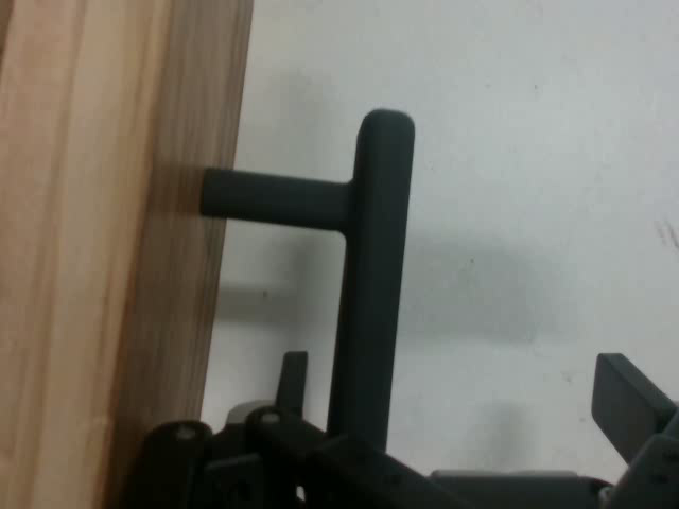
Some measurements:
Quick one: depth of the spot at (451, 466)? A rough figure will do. 0.24 m
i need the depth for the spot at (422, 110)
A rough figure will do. 0.25 m
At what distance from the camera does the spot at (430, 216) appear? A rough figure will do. 0.25 m
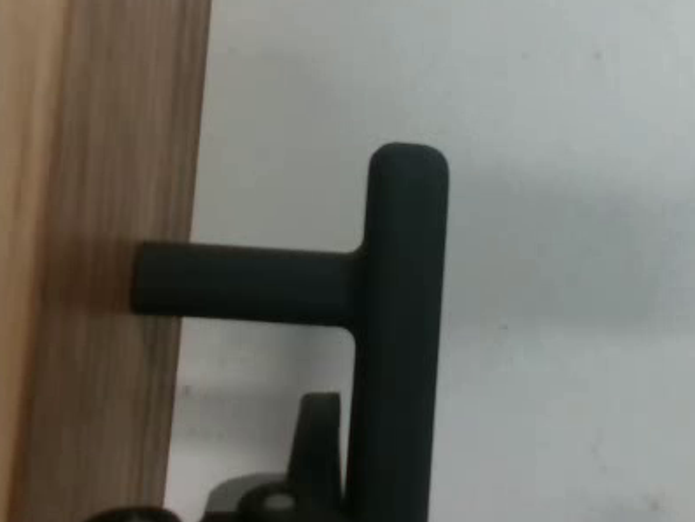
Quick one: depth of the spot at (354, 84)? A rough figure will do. 0.27 m
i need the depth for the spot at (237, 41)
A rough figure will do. 0.27 m
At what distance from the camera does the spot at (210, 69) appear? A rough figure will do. 0.27 m
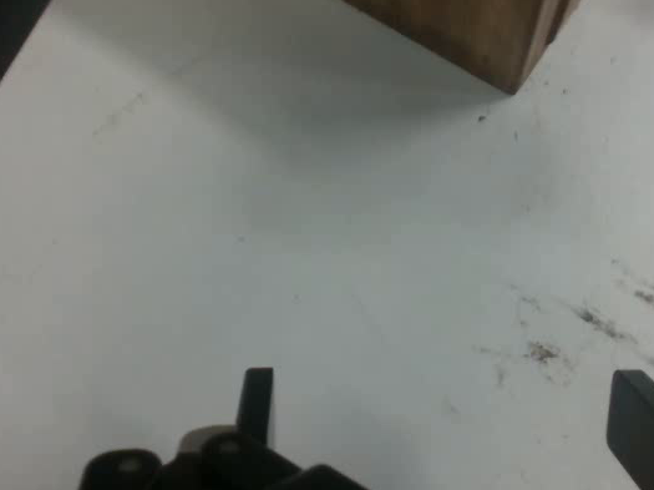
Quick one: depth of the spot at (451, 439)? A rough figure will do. 0.30 m
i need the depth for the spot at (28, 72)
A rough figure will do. 0.35 m
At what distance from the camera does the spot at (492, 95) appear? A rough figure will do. 0.31 m
